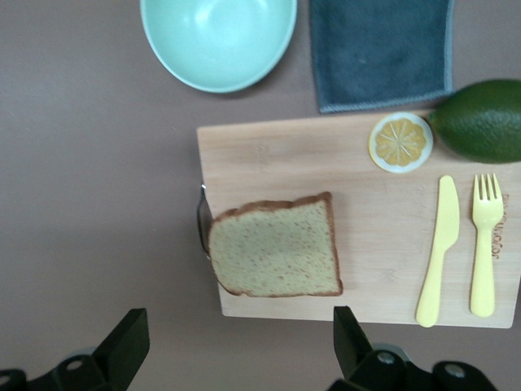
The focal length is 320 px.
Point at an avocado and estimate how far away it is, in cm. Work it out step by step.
Position in the image: (479, 131)
Opposite edges: (474, 83), (474, 160)
Apparent size = 160 - 83 = 77 px
Real size ~ 6.1 cm
Distance = focal length * real size / apparent size = 320 * 6.1 / 77 = 25.4 cm
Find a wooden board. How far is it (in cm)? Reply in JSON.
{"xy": [284, 155], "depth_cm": 32.9}
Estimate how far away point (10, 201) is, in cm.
42.1
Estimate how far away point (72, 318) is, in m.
0.47
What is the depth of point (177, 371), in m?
0.46
